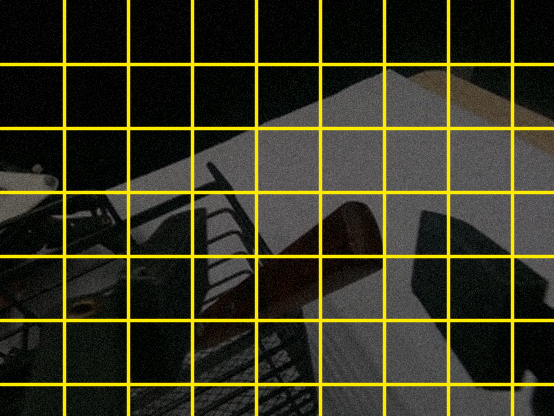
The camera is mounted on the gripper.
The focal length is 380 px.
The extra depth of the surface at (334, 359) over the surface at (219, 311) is 105 millimeters.
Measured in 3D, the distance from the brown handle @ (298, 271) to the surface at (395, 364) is 170 millimeters.
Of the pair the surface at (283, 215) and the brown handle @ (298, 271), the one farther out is the surface at (283, 215).
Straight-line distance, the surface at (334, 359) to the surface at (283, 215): 132 millimeters.
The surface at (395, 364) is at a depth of 231 millimeters.
